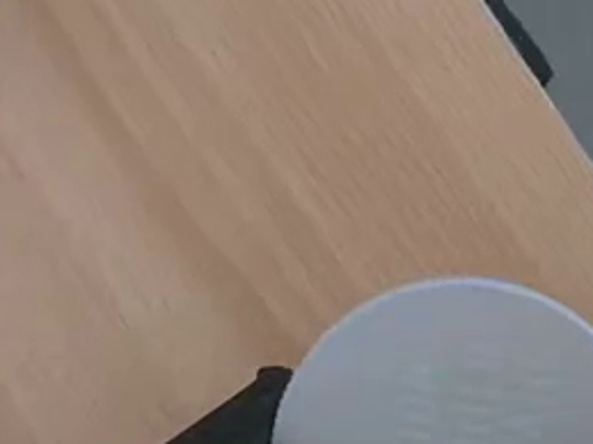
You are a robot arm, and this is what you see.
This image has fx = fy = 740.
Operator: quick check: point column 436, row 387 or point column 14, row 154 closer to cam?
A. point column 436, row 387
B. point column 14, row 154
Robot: A
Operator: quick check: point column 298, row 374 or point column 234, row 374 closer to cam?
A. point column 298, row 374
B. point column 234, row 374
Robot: A
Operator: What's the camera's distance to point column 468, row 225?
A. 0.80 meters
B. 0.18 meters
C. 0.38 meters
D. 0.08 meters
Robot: B
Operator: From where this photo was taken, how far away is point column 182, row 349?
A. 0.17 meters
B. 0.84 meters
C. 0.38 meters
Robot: A
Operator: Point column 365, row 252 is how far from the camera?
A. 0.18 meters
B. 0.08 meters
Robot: A
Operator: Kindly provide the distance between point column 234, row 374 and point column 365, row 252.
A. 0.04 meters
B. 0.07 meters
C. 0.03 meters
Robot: A
